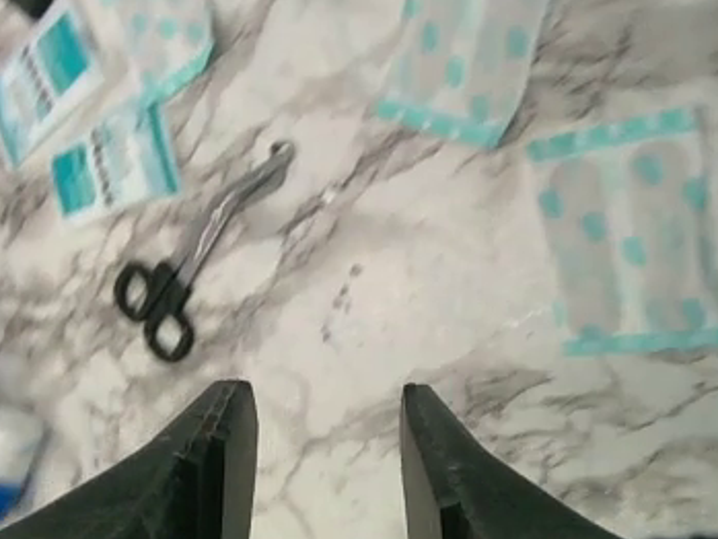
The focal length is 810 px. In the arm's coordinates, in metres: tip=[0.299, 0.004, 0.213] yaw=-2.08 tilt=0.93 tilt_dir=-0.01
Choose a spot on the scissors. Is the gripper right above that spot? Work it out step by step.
Scissors: pixel (151, 297)
Where the gripper would land: (618, 302)
Offset right in the image ≈ -0.250 m
Offset up in the image ≈ -0.006 m
Image right, in the arm's axes = (cos(yaw), sin(yaw)) = (cos(-2.08), sin(-2.08)) = (-0.487, -0.873)
Image up, in the arm's axes = (-sin(yaw), cos(yaw)) = (0.873, -0.487)
Move = offset right × image right + offset up × image up = -0.250 × (-0.487, -0.873) + (-0.006) × (0.873, -0.487) = (0.117, 0.221) m
Goal = tip + move = (0.299, 0.004) + (0.117, 0.221) = (0.416, 0.225) m
Distance to move = √(0.117² + 0.221²) = 0.250 m
Lined up (within 0.02 m)? 0.250 ≥ 0.02, so no
